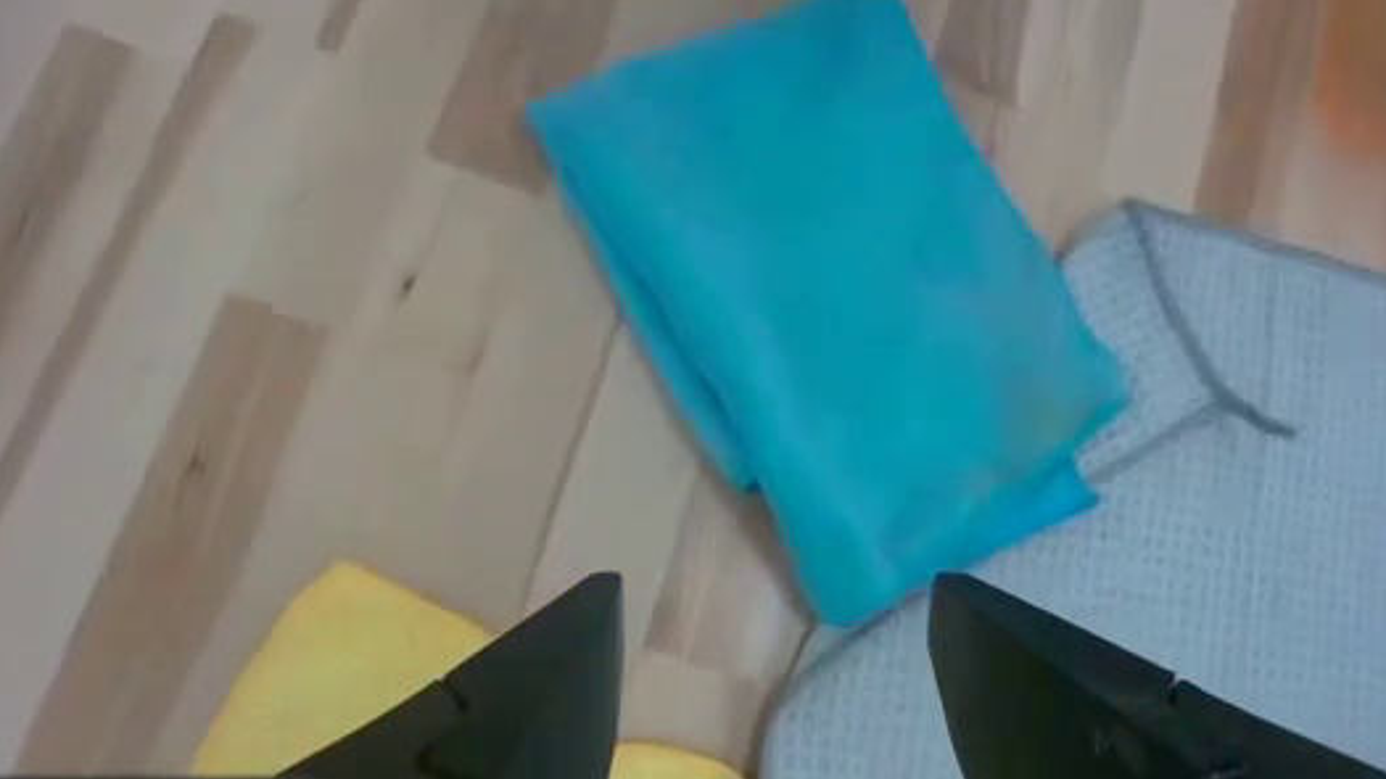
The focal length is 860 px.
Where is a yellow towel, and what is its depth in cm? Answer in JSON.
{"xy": [363, 640], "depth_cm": 28.2}
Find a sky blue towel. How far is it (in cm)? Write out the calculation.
Position in the image: (891, 373)
Edges: (697, 41), (993, 549)
Apparent size = √((993 - 697)² + (549 - 41)²) = 588 px
Actual size ≈ 22.9 cm
Depth = focal length · actual size / apparent size = 860 · 22.9 / 588 = 33.5 cm
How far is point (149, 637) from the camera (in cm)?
27.6
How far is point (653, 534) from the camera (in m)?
0.310
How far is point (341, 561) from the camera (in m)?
0.288
